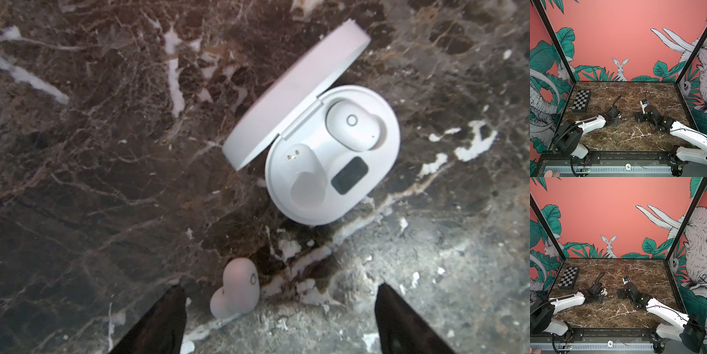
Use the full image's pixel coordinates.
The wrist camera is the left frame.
<question>How long is the loose white earbud at (237, 293) in actual size?</question>
<answer>26 mm</answer>
<question>what's the real distance the white charging case at (329, 186) to the loose white earbud at (237, 293)</question>
<answer>58 mm</answer>
<question>How far back from the lens is the loose white earbud at (237, 293)?</question>
<answer>108 mm</answer>
<question>the loose white earbud at (237, 293) how wide</question>
<answer>17 mm</answer>
<question>what depth is the white charging case at (329, 186) at</question>
<answer>102 mm</answer>
